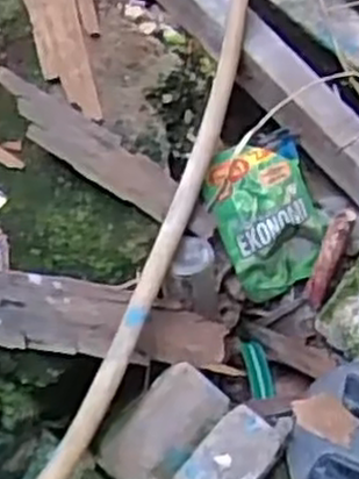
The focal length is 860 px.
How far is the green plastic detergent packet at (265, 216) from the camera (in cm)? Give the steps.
Endpoints: (228, 148), (288, 290)
Actual size ≈ 14.6 cm
Size in the image = √((288 − 228)² + (290 − 148)²) = 154 px
Depth = focal length × actual size / size in the image = 860 × 14.6 / 154 = 81.5 cm
